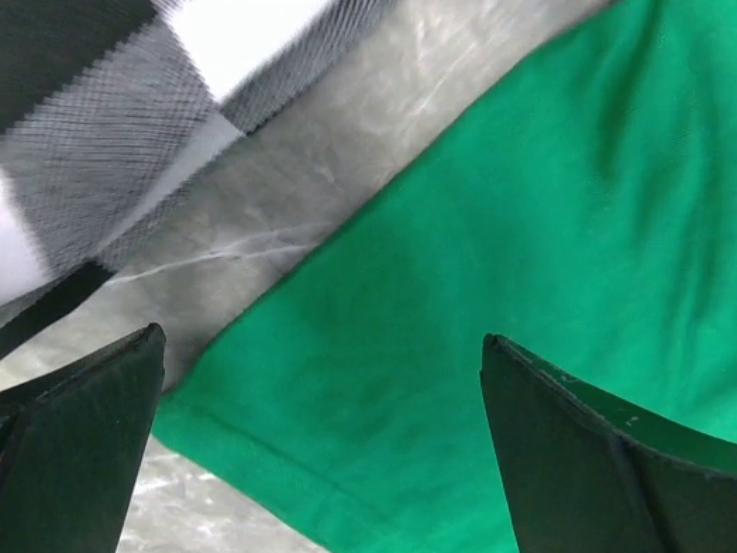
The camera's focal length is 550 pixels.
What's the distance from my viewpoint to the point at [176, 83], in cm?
approximately 7.9cm
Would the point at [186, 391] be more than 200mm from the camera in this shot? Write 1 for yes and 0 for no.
0
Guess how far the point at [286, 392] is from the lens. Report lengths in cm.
approximately 16.6cm
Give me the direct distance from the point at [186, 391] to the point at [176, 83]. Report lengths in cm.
approximately 10.7cm
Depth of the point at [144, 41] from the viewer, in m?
approximately 0.075m
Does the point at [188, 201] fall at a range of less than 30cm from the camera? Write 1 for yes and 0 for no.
1
